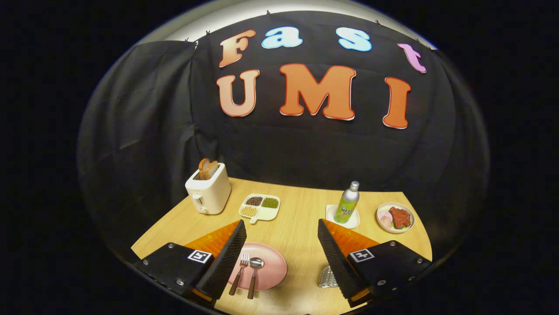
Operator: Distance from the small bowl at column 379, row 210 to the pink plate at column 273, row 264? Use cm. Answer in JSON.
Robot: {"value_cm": 46.1}
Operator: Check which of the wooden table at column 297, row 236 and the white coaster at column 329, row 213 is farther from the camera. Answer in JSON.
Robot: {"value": "white coaster"}
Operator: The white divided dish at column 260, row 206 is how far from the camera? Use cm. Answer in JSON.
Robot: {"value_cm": 55.2}
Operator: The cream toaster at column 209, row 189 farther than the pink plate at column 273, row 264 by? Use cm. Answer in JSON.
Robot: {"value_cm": 14.7}
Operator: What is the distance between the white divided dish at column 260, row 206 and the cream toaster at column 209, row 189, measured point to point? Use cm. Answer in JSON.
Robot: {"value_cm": 21.7}
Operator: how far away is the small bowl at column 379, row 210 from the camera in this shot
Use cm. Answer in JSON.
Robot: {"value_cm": 46.0}
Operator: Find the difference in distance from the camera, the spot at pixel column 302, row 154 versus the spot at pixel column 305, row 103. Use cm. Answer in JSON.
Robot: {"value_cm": 13.3}
